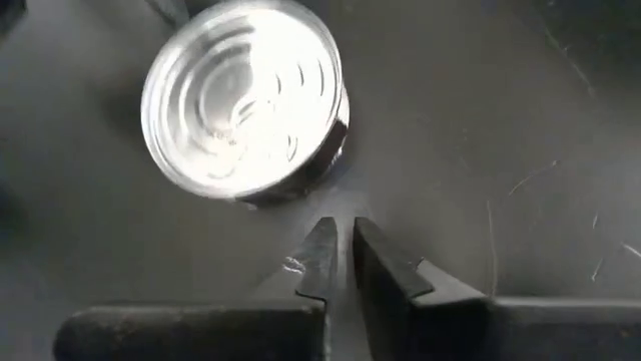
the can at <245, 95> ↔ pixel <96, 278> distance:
123 mm
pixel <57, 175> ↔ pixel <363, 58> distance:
182 mm
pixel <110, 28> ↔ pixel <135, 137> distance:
82 mm
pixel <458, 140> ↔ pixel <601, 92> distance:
59 mm
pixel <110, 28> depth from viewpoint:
204 mm
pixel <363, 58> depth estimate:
160 mm
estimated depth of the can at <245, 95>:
125 mm
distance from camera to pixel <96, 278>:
163 mm
